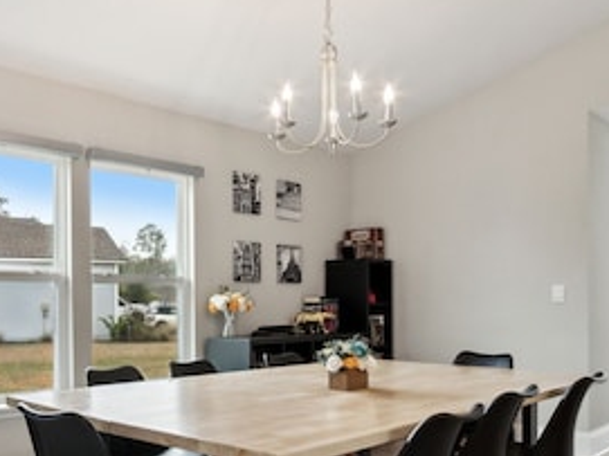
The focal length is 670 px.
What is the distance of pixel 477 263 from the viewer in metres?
5.72

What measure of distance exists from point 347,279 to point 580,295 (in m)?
1.72

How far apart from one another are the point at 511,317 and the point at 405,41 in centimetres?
227

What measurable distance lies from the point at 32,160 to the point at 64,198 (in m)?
0.30

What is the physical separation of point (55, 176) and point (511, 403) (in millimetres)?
2906

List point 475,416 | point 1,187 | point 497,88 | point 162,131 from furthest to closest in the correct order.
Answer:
point 497,88 → point 162,131 → point 1,187 → point 475,416

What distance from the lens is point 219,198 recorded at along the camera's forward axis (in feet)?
16.6

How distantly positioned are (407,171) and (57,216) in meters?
3.22

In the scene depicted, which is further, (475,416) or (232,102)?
(232,102)

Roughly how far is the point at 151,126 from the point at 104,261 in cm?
101

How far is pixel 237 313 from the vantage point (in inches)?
196

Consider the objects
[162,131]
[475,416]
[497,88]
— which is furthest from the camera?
[497,88]

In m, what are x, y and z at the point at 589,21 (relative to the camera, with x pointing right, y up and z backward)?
(1.84, 1.35, -5.19)

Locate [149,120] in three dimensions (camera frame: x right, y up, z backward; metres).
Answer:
(-1.08, 0.73, -4.57)

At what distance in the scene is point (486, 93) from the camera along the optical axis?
18.9 ft

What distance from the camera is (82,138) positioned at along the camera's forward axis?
13.4 ft

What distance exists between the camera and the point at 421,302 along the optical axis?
236 inches

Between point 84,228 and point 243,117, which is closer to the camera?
point 84,228

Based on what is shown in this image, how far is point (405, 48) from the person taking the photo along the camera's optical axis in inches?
190

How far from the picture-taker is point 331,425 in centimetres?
199

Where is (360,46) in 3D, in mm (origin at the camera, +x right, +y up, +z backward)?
(314, 1144, -4620)

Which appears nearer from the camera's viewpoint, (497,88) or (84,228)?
(84,228)

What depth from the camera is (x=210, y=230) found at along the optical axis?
4.94m
